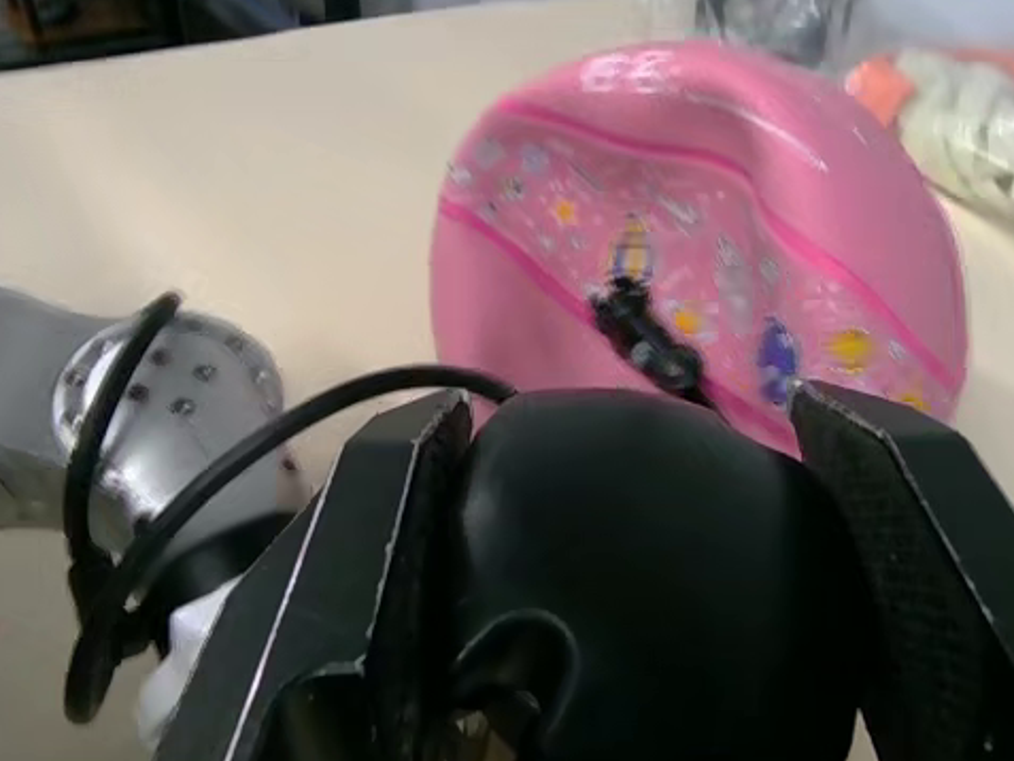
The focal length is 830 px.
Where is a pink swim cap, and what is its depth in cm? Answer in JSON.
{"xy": [702, 171], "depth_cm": 25.0}
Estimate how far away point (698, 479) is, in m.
0.075
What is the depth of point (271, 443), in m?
0.183
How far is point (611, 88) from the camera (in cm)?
25.6
